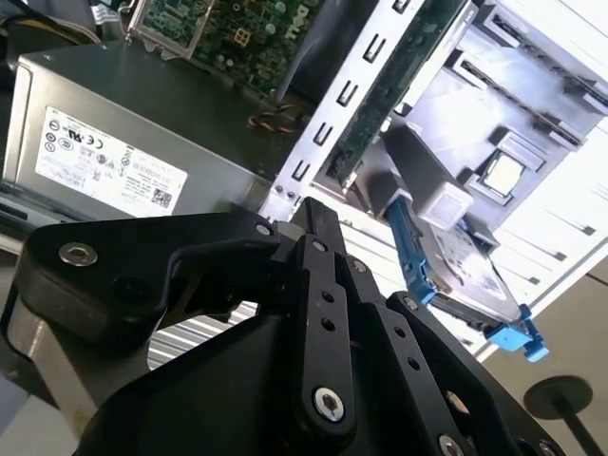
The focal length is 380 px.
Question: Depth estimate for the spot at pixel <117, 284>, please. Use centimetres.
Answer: 6.9 cm

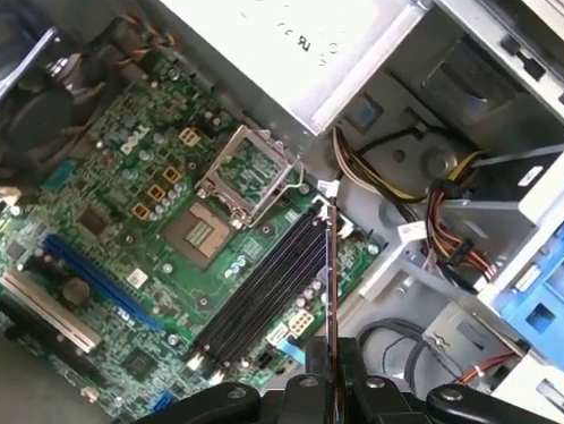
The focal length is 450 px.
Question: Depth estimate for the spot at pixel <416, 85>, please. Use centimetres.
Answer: 34.0 cm

